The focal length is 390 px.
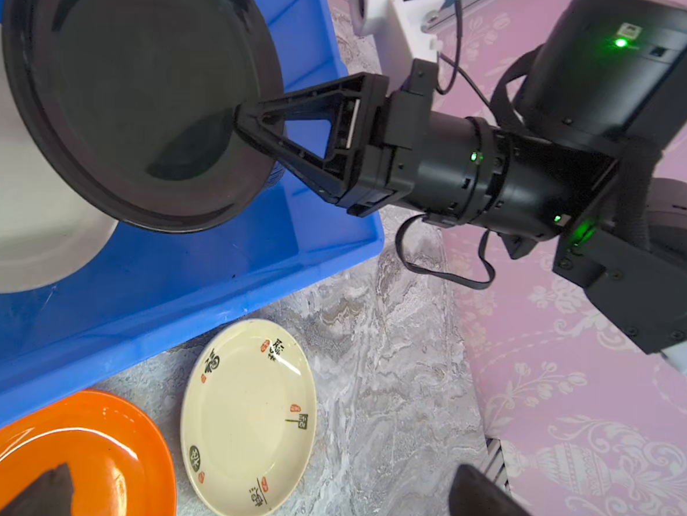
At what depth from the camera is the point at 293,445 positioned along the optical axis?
1.199 ft

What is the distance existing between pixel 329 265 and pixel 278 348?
111mm

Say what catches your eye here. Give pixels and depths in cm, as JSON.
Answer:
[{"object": "table", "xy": [371, 403], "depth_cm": 49.3}, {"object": "cream plate", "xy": [248, 419], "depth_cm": 33.5}]

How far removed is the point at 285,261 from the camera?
39.7 centimetres

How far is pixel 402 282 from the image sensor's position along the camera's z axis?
60.5 cm

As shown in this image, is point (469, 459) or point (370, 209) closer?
point (370, 209)

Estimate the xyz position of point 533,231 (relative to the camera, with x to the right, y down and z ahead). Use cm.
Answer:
(10.9, -1.5, 26.4)

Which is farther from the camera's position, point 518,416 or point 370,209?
point 518,416

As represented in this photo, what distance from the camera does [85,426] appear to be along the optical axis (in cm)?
21.8

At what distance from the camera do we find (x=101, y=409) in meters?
0.224

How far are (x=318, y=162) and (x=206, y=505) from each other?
0.241 meters

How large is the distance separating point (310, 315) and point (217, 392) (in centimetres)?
14.1

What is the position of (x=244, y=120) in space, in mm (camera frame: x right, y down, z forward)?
(-62, -78, 233)

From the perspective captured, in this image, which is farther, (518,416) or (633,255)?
(518,416)

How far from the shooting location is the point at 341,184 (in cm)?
22.8

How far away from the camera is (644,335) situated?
248 mm

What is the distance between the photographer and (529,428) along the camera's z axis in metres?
0.777

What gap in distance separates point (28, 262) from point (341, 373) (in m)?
0.336
